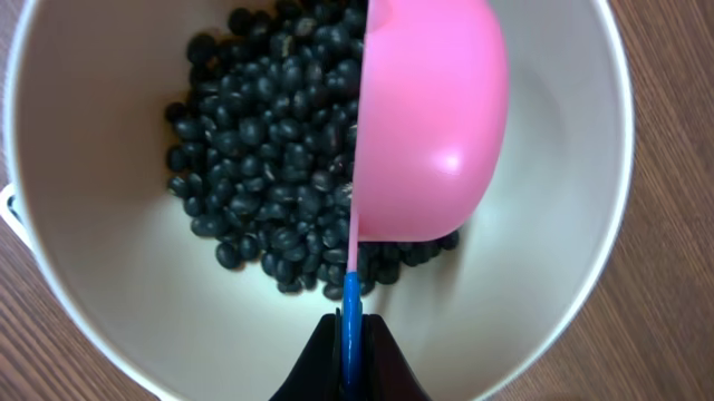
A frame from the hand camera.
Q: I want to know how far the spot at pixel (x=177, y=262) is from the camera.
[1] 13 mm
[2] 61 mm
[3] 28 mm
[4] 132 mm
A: 4
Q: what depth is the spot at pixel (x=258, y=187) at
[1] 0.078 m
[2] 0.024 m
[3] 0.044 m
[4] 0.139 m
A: 4
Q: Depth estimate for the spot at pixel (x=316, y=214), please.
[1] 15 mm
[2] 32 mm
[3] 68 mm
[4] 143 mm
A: 4
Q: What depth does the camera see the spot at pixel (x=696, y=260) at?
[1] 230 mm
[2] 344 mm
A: 1
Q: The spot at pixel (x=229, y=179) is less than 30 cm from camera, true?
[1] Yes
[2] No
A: 1
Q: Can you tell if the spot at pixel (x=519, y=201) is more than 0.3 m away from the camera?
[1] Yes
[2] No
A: 2
